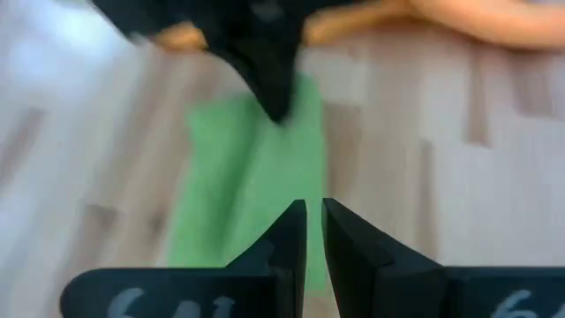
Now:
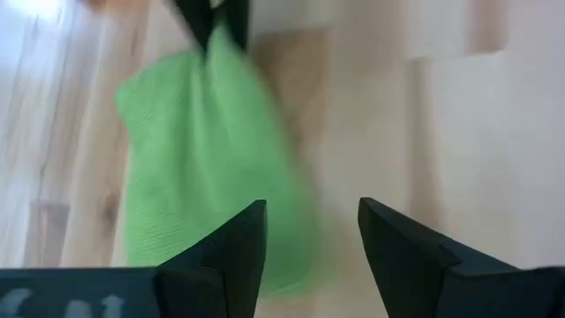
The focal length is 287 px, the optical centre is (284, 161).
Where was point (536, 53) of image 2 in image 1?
[513, 151]
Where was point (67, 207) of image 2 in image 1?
[119, 212]
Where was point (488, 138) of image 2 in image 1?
[478, 206]
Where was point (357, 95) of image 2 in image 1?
[382, 160]
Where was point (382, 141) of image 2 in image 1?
[399, 197]
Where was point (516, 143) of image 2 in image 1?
[498, 213]
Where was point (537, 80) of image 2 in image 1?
[513, 170]
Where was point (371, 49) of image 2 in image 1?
[395, 128]
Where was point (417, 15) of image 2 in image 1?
[430, 110]
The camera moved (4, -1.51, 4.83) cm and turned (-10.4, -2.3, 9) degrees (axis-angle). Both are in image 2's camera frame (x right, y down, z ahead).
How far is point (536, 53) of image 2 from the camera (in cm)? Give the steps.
Match in image 1: (513, 151)
Lens distortion: small
With the camera's turn undone = (513, 151) rotated by (10.4, 2.3, -9) degrees = (532, 57)
Shift in x = 532 - 536 = -4 px, too small to triangulate
Estimated depth ≈ 15.6 cm
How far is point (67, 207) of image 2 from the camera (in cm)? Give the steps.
Match in image 1: (119, 212)
Lens distortion: small
With the camera's turn undone = (119, 212) rotated by (10.4, 2.3, -9) degrees = (143, 182)
Shift in x = 143 - 67 = 76 px
Pixels from centre = 143 - 284 = -141 px
Depth = (focal length * move right - pixels from centre * move ahead) / shift = (287 * 4 - (-141) * 4.83) / 76 = (1148 - (-681.03)) / 76 = 1829.03 / 76 = 24.1 cm
